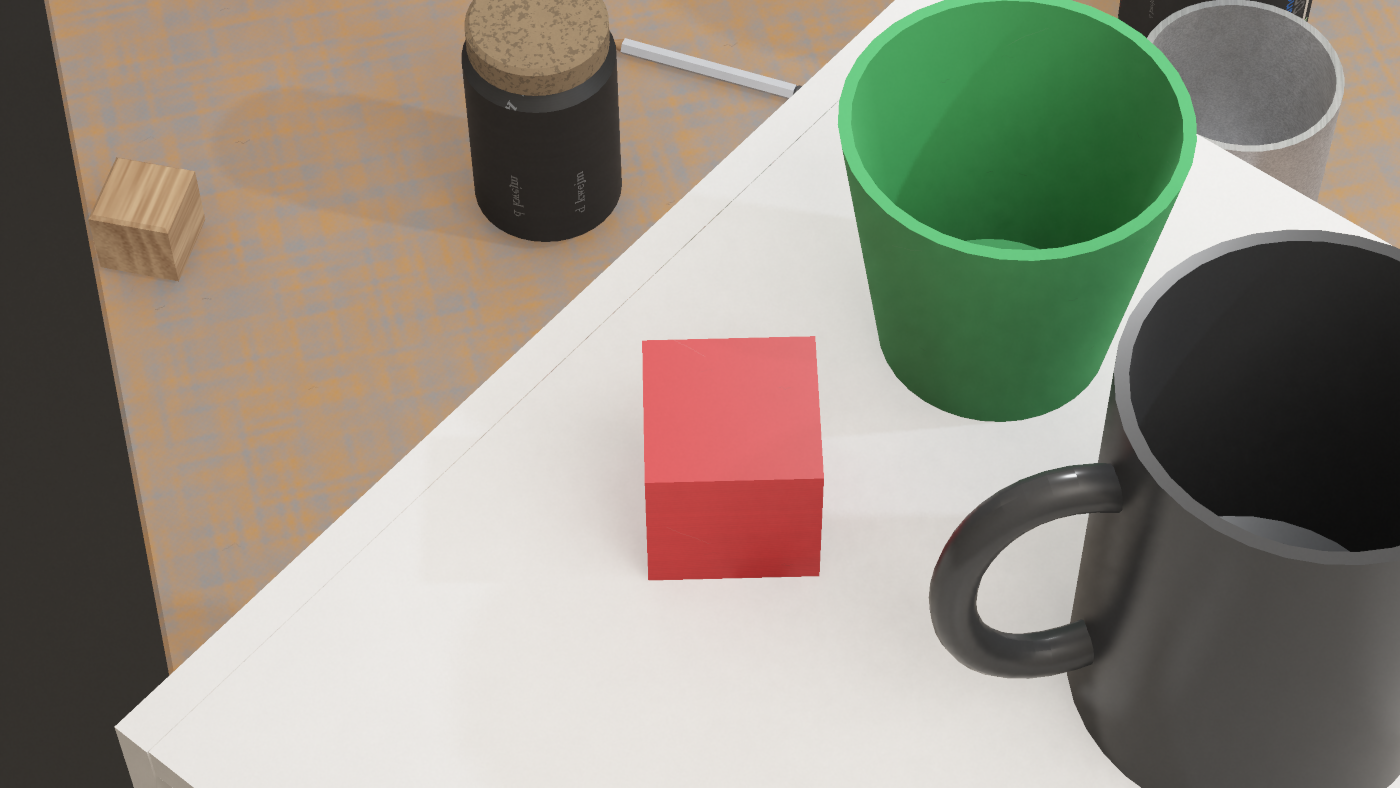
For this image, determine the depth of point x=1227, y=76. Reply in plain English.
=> The distance from the camera to point x=1227, y=76 is 118.7 centimetres.
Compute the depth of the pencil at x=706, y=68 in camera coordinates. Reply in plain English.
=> As far as I can tell, the pencil at x=706, y=68 is 127.1 centimetres from the camera.
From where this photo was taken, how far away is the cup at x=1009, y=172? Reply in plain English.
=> As far as I can tell, the cup at x=1009, y=172 is 73.6 centimetres from the camera.
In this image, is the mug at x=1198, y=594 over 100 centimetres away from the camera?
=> No.
